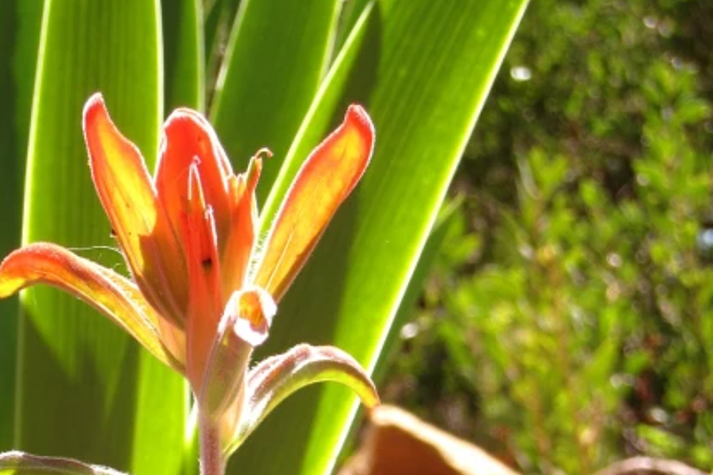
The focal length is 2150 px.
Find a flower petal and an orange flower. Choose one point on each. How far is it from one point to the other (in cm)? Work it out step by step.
Flower petal: pixel (135, 212), depth ≈ 27.1 cm
Orange flower: pixel (197, 243), depth ≈ 26.4 cm
Gap across the image ≈ 0.9 cm
Depth gap = 27.1 - 26.4 = 0.7 cm
Distance = sqrt(gap across the image^2 + depth gap^2) = sqrt(0.9^2 + 0.7^2) = 1.1 cm
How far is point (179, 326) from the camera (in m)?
0.273
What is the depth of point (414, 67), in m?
0.389
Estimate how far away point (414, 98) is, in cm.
38.9
